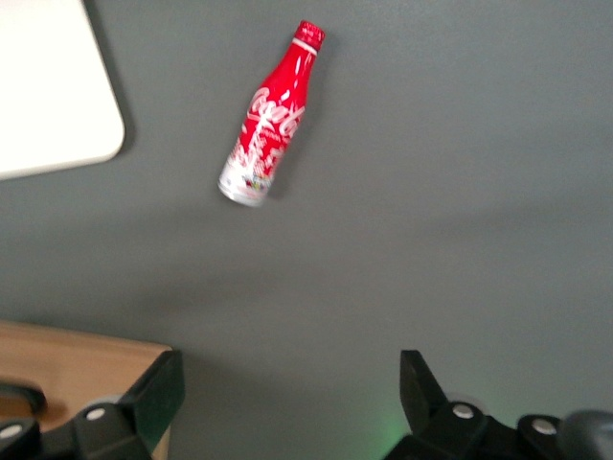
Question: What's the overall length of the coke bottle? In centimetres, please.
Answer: approximately 18.8 cm

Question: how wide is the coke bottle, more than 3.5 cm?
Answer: yes

